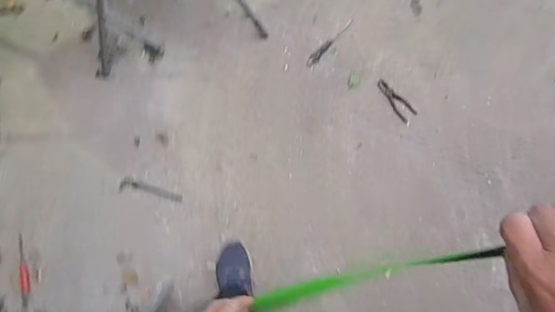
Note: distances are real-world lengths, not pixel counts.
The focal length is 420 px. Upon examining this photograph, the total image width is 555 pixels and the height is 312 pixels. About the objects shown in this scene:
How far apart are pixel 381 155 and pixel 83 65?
1.14 m

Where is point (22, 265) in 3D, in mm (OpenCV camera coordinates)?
(-834, 359, 1382)

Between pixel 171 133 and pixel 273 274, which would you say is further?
pixel 171 133

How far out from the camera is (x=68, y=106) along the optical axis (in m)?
1.53

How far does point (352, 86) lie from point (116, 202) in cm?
92.3

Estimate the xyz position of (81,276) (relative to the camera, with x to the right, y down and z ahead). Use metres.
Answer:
(-0.646, 0.397, 1.387)

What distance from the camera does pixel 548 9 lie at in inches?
59.58

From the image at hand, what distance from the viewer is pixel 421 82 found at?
1.52 metres

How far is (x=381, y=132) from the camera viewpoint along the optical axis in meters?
1.47

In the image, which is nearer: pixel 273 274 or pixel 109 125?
pixel 273 274

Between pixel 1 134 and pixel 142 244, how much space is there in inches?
25.62

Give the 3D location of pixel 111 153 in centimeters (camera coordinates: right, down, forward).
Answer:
(-58.8, -1.0, 149.2)

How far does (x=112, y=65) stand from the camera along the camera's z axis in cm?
155.5

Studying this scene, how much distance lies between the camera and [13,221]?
4.607 feet

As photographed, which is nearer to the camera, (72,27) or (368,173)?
(368,173)

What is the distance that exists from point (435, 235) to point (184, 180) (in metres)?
0.86

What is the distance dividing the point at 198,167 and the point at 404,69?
817 mm

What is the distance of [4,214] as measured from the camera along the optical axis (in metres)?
1.42

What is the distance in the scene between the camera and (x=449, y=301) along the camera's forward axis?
1.35m

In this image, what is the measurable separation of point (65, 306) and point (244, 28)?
3.740ft

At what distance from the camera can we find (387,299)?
134.0 centimetres
